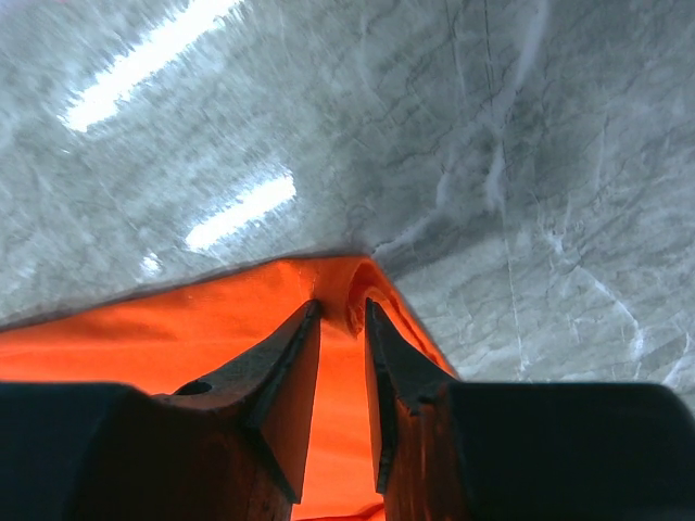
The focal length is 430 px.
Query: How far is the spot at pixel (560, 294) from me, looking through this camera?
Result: 158 millimeters
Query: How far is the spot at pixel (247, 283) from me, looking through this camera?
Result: 156 millimeters
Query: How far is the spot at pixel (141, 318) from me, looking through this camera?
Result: 167 millimeters
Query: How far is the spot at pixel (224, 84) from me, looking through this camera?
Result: 113 millimeters
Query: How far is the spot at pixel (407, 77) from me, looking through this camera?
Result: 111 millimeters
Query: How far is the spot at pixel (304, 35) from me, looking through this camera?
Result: 105 millimeters
